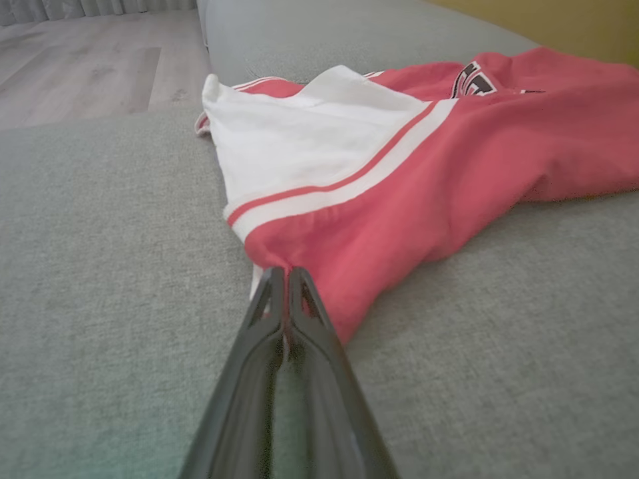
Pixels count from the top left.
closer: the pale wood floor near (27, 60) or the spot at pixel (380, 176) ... the spot at pixel (380, 176)
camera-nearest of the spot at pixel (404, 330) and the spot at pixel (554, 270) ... the spot at pixel (404, 330)
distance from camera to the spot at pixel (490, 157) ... 151 millimeters
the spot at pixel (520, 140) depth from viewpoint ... 157 millimeters
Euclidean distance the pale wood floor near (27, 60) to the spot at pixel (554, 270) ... 2467 millimeters
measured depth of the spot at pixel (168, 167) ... 171 millimeters
